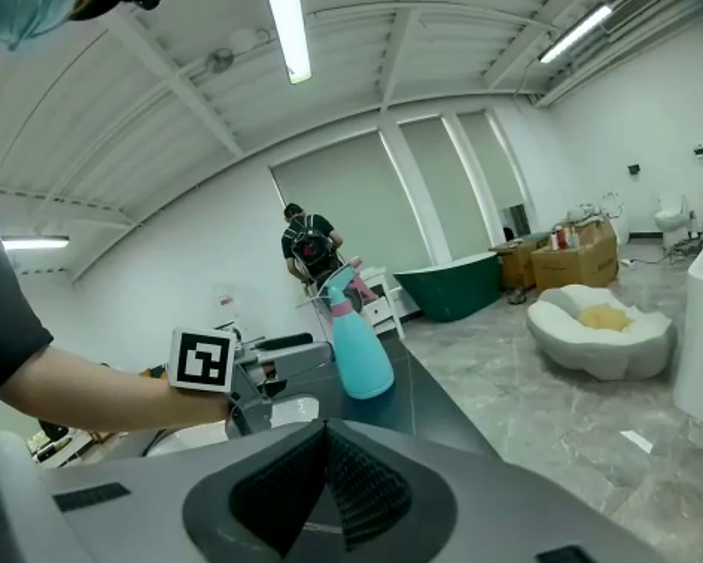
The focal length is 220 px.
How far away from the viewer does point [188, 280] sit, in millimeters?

2615mm

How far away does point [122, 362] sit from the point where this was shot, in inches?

98.3in

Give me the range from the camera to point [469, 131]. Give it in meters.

3.022m

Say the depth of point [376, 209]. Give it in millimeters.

2972mm

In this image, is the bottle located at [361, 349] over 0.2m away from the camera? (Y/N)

Y

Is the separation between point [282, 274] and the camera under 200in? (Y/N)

Y

